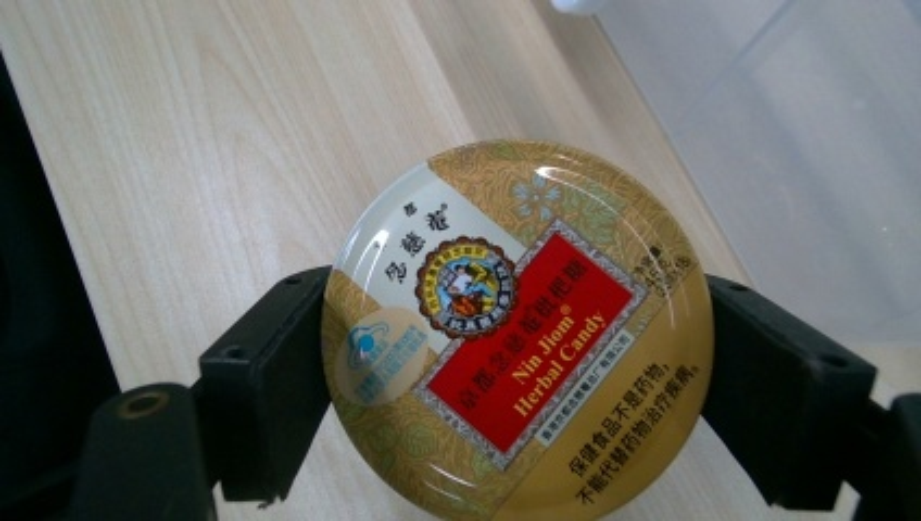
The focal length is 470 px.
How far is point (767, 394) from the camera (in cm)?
6.8
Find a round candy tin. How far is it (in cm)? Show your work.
Pixel: (520, 320)
Opposite edges: (324, 329), (711, 329)
Size in the image = 711 - 324 = 387 px
Physical size: about 6.0 cm
Distance from the camera = focal length * physical size / size in the image = 470 * 6.0 / 387 = 7.3 cm
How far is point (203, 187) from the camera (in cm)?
16.9
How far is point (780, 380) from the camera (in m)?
0.065
